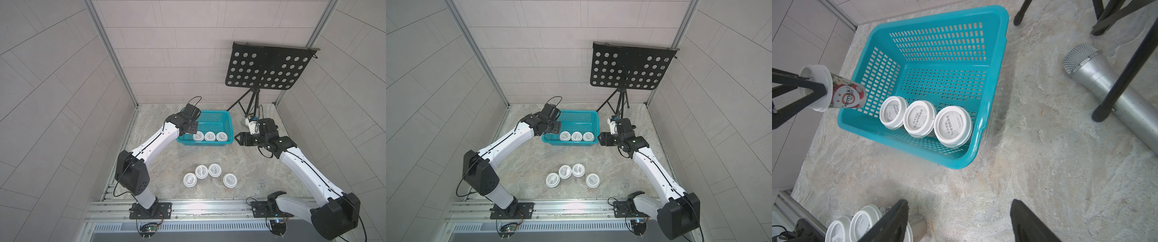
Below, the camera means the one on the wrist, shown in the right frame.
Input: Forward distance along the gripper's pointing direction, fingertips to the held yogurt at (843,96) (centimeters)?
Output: approx. 18.6 centimeters
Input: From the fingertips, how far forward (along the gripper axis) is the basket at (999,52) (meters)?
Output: approx. 0.175 meters
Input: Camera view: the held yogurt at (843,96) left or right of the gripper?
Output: left
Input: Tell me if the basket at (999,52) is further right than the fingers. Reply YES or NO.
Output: YES
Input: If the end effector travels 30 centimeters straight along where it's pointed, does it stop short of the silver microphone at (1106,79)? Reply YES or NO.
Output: NO
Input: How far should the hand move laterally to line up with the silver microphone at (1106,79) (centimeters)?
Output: 22.7 centimeters right
